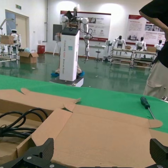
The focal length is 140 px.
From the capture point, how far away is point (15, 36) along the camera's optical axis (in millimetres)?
5210

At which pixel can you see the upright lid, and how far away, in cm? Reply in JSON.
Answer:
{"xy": [101, 133], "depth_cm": 35.1}

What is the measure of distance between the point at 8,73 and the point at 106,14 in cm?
480.4

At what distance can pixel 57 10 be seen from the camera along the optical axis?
6.59 meters

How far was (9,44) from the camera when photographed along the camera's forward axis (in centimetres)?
496.2

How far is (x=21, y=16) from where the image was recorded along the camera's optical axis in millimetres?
5975

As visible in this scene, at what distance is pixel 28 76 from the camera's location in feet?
12.28

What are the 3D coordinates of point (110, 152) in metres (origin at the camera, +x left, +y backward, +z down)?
(-0.058, -0.295, 0.149)

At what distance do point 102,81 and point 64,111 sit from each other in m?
3.45

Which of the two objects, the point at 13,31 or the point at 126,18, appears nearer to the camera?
the point at 13,31

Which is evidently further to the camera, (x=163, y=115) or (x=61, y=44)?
(x=61, y=44)

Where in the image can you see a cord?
(10, 122)

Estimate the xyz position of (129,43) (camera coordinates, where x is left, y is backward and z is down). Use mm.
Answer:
(-2148, -6282, -1885)

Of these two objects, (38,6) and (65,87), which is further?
(38,6)

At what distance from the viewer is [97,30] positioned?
6388mm

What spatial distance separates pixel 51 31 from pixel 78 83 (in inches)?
202.23

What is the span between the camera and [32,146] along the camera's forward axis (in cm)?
31.3

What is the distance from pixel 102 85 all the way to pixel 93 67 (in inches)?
82.85

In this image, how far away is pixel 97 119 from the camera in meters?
0.41
